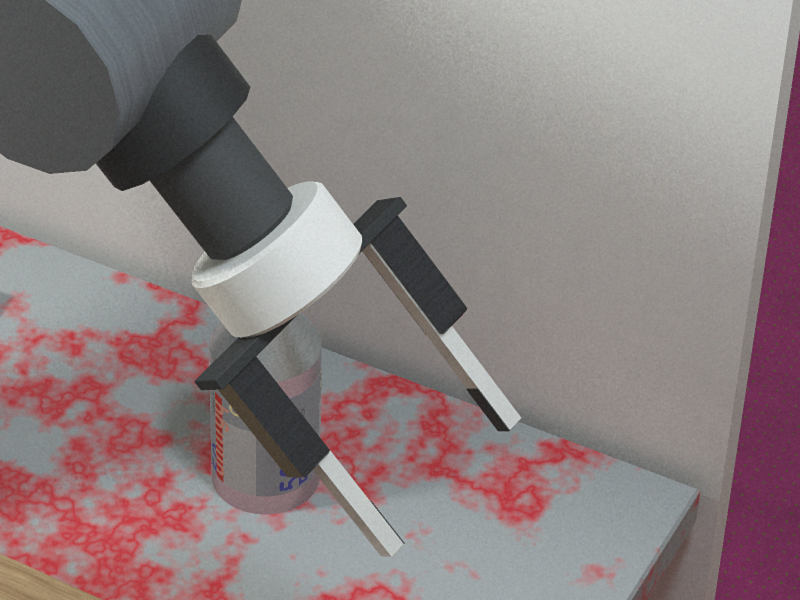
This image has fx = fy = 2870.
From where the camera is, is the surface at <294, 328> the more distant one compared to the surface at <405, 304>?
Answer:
Yes.
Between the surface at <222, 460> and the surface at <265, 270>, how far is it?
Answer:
0.39 metres.
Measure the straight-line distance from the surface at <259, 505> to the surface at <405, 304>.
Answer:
0.34 metres.
